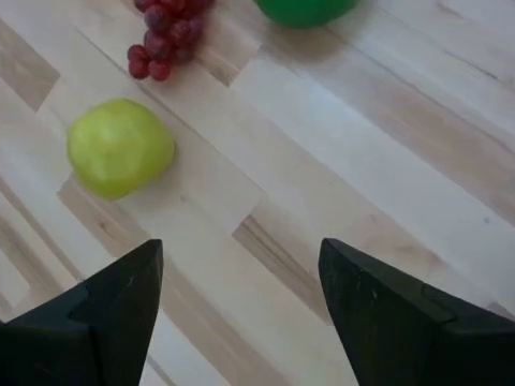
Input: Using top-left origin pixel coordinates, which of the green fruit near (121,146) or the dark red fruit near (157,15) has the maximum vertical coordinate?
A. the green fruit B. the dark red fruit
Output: A. the green fruit
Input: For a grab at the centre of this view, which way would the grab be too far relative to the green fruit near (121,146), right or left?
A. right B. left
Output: A. right
